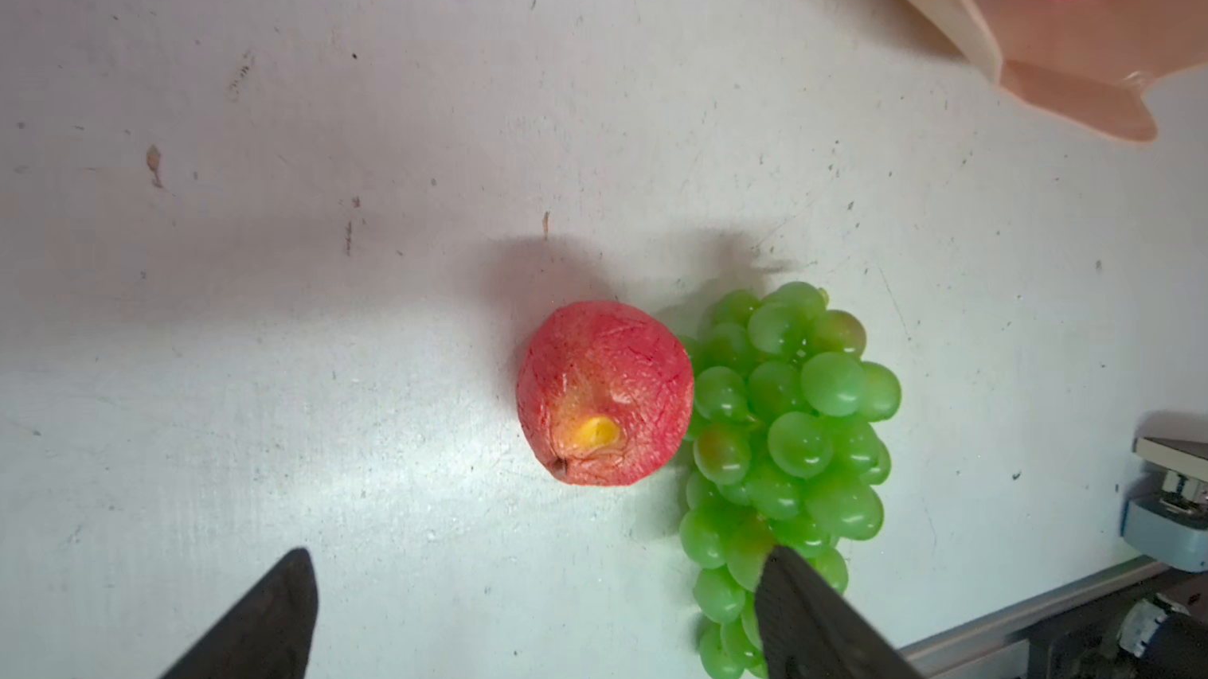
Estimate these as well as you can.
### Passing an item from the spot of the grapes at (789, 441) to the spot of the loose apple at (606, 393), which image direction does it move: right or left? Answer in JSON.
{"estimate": "left"}

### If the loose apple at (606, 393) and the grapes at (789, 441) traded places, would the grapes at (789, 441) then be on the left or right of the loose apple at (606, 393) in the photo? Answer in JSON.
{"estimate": "left"}

